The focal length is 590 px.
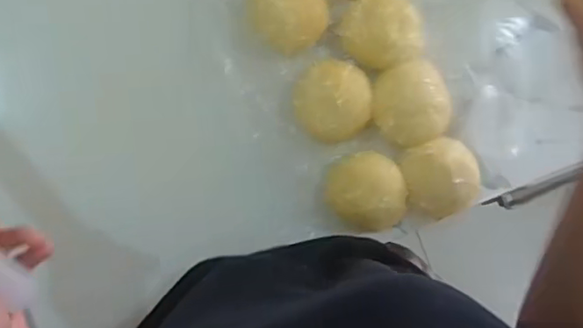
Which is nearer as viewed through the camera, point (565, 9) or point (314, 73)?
point (565, 9)

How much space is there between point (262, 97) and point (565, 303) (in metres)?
0.283

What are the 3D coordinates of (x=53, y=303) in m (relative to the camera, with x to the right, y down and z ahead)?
(-0.194, 0.113, 0.493)

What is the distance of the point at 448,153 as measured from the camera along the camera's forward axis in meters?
0.488

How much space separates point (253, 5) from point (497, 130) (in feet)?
0.781

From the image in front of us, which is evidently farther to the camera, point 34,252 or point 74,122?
point 74,122

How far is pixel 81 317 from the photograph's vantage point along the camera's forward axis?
499mm

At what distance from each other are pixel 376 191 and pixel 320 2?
0.536 ft

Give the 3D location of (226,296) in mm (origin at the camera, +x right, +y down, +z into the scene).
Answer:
(-38, 79, 358)

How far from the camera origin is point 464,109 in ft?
1.656

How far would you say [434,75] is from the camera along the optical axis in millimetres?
501

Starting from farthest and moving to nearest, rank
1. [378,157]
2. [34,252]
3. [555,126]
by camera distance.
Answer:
1. [555,126]
2. [378,157]
3. [34,252]

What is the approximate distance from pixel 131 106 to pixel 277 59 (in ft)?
0.437

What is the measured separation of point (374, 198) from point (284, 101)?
11.2cm

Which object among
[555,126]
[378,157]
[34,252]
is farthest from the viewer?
[555,126]

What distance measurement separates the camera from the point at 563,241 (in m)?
0.419

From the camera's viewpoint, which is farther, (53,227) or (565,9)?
(53,227)

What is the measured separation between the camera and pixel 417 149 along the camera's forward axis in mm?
493

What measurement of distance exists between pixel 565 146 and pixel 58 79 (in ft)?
1.497

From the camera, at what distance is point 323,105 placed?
18.93 inches

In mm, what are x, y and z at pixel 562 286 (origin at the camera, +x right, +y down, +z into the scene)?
(195, 88, 420)

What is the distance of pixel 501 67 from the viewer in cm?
52.7

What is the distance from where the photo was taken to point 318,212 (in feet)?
1.699
